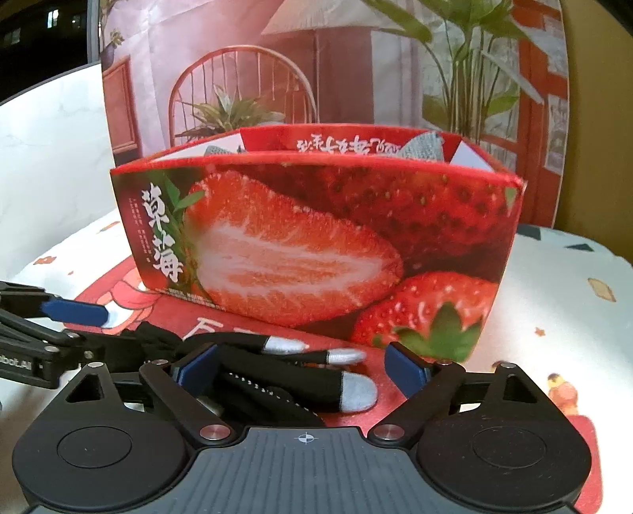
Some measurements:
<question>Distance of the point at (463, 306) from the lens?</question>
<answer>161 mm</answer>
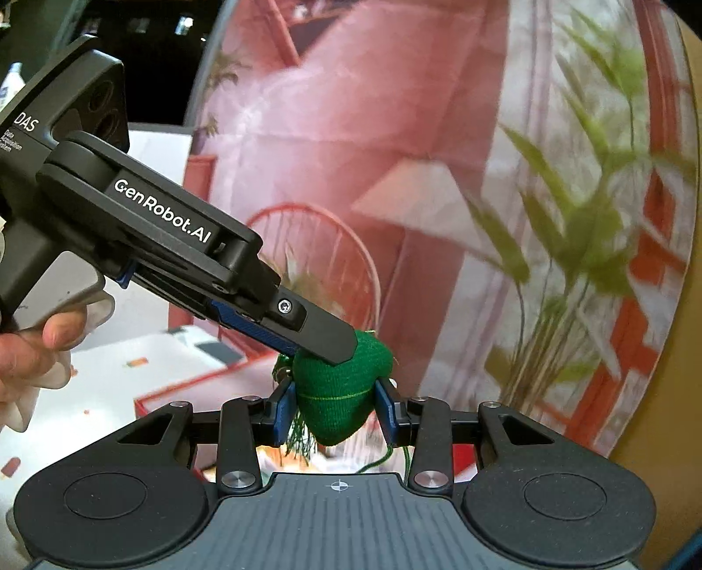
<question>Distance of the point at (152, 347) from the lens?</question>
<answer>590 mm</answer>
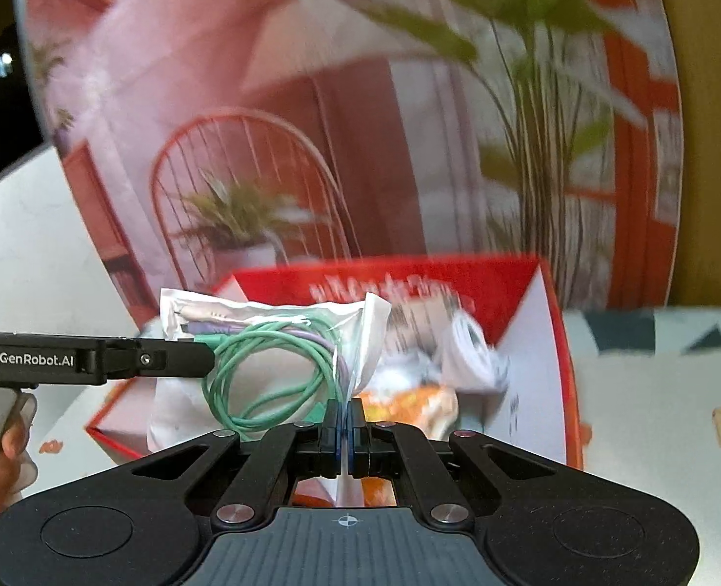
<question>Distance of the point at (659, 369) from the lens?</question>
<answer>289 mm</answer>
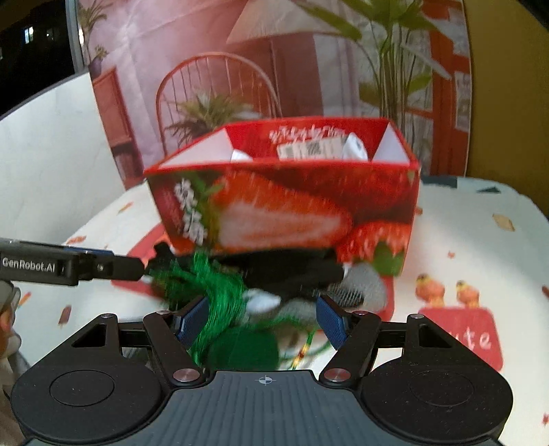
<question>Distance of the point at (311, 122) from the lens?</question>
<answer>409 mm</answer>
